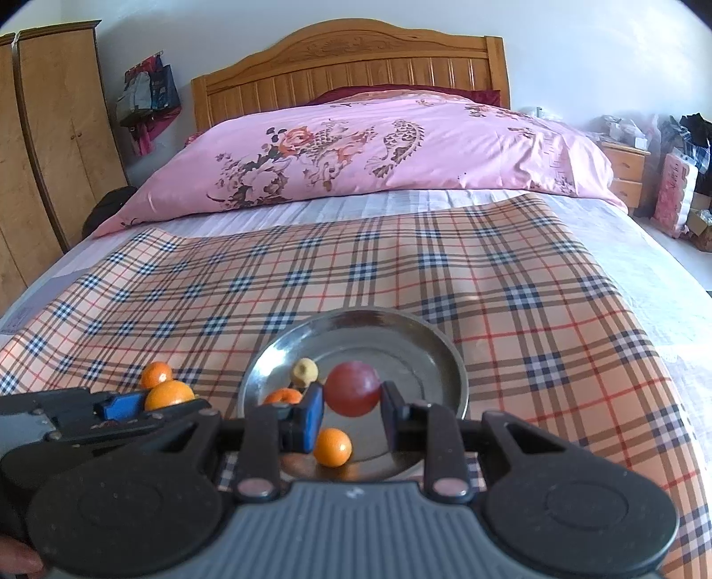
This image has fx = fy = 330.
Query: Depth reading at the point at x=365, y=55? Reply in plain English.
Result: Close to 148.6 centimetres.
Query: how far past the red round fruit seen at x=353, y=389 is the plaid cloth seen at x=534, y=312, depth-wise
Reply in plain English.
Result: By about 19.3 centimetres.
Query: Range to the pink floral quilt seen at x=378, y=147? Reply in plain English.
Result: 78.2 centimetres from the camera.
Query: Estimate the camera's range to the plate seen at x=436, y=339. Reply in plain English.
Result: About 32.5 centimetres from the camera.
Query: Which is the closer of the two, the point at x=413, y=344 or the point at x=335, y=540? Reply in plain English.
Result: The point at x=335, y=540 is closer to the camera.
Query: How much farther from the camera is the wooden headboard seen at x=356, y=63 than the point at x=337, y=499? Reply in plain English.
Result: Around 146.6 centimetres deeper.
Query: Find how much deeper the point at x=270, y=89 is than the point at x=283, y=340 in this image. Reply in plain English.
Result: Estimated 129.5 centimetres.
